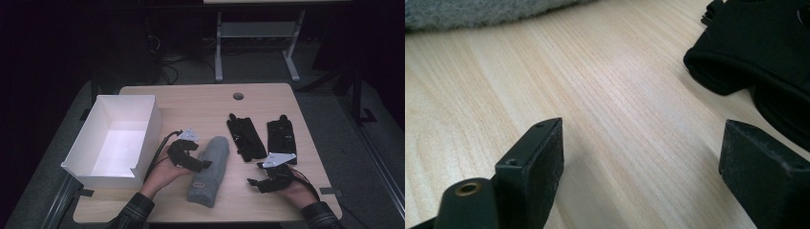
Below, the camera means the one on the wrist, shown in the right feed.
> How far away does the black glove at column 802, row 50 sit from the point where this was shot? (in metres) Use a full sentence.
From where the picture was taken, the black glove at column 802, row 50 is about 0.111 meters away.
> How far into the scene is pixel column 580, row 20, counting from the camera? (in metres) Use a full sentence.
In this image, the depth of pixel column 580, row 20 is roughly 0.150 meters.
> Pixel column 580, row 20 is how far from the black glove at column 802, row 50? (in metres) Use a full sentence.
As the crow flies, the black glove at column 802, row 50 to pixel column 580, row 20 is 0.114 meters.
> farther from camera: pixel column 556, row 3 or pixel column 766, row 115? Use a full sentence.
Looking at pixel column 556, row 3 and pixel column 766, row 115, the one further back is pixel column 556, row 3.
> Guess how far pixel column 593, row 120 is from the lens. (in metres) Use a full sentence.
The camera is separated from pixel column 593, row 120 by 0.119 meters.
> Estimate the real-world distance between pixel column 593, row 120 and pixel column 636, row 119. (in metres) Use a full sentence.
The real-world distance between pixel column 593, row 120 and pixel column 636, row 119 is approximately 0.020 meters.
> What's the depth to pixel column 674, row 98? (in metres) Use a full sentence.
The distance from the camera to pixel column 674, row 98 is 0.123 meters.
